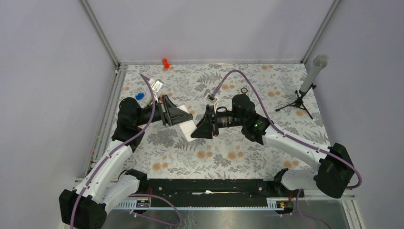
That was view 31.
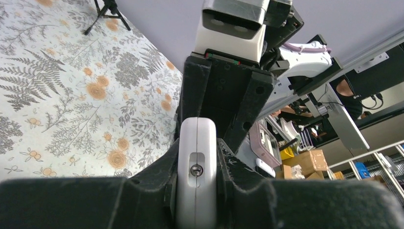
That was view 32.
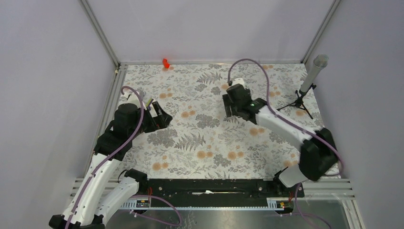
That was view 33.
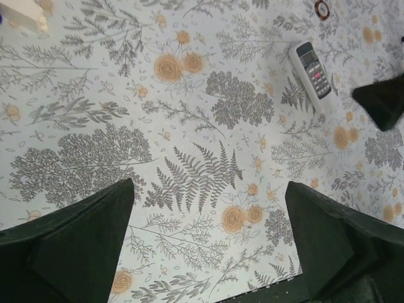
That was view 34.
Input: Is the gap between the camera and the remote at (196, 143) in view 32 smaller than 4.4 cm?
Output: No
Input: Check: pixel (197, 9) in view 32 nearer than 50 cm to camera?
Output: No
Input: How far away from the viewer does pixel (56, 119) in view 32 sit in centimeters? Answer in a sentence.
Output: Along the camera's viewing axis, pixel (56, 119) in view 32 is 39.7 cm out.
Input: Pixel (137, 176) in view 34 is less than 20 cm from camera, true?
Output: No
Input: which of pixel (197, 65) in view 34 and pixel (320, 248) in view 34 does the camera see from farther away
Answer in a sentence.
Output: Between pixel (197, 65) in view 34 and pixel (320, 248) in view 34, the one lying at greater depth is pixel (197, 65) in view 34.
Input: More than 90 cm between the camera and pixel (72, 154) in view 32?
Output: No
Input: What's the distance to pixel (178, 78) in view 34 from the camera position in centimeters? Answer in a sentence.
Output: Pixel (178, 78) in view 34 has a depth from the camera of 38.7 cm.
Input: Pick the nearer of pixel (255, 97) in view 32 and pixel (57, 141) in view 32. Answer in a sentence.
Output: Between pixel (255, 97) in view 32 and pixel (57, 141) in view 32, the one closer to the camera is pixel (255, 97) in view 32.
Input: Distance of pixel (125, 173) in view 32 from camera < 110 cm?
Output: Yes
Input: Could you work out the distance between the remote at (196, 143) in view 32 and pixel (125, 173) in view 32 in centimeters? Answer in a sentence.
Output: The remote at (196, 143) in view 32 and pixel (125, 173) in view 32 are 40.7 cm apart.
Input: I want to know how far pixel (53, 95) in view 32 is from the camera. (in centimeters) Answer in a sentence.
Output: By my estimate, pixel (53, 95) in view 32 is 41.6 cm from the camera.
